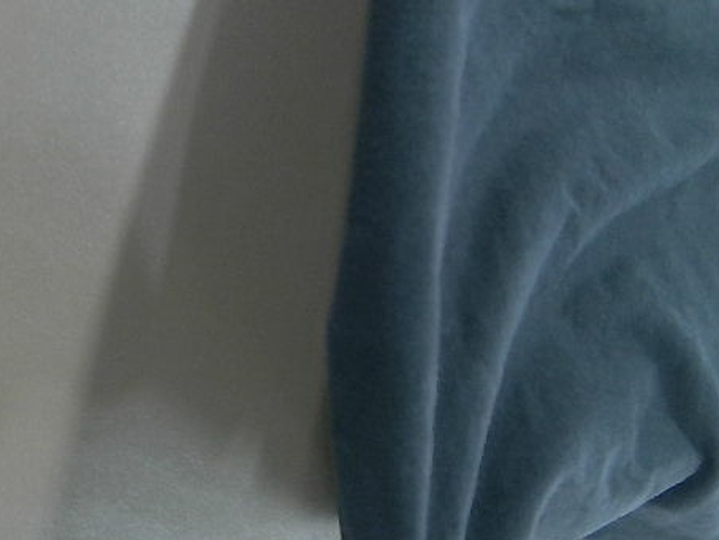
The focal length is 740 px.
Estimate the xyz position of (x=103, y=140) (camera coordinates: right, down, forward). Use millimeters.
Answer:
(-54, -27, 155)

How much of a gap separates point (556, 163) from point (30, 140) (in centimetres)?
14.6

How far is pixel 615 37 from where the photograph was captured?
0.759ft

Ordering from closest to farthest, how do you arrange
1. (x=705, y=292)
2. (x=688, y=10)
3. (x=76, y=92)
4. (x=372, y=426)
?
(x=76, y=92)
(x=372, y=426)
(x=688, y=10)
(x=705, y=292)

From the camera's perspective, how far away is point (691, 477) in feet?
0.880

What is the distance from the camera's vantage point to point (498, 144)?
21.6cm

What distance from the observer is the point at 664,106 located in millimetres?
246

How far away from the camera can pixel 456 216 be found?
8.22 inches

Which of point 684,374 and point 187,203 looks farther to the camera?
point 684,374

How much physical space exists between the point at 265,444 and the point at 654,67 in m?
0.172

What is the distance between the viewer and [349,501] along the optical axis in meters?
0.170

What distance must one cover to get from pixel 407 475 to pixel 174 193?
0.274ft

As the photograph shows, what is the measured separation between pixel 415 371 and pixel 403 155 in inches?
2.09

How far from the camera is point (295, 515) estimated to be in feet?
0.645

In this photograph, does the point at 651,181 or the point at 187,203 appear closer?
the point at 187,203

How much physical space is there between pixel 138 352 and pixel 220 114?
5.7 centimetres

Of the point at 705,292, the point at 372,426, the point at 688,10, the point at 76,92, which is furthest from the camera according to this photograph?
the point at 705,292

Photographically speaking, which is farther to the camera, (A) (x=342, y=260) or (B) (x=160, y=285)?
(A) (x=342, y=260)

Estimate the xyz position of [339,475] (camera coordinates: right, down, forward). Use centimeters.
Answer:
(-0.5, 4.9, 17.4)

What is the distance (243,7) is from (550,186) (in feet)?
0.344

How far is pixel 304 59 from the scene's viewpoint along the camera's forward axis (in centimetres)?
17.8

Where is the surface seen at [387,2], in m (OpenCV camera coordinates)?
(0.007, -0.067, 0.184)

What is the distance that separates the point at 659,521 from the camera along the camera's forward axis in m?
0.275
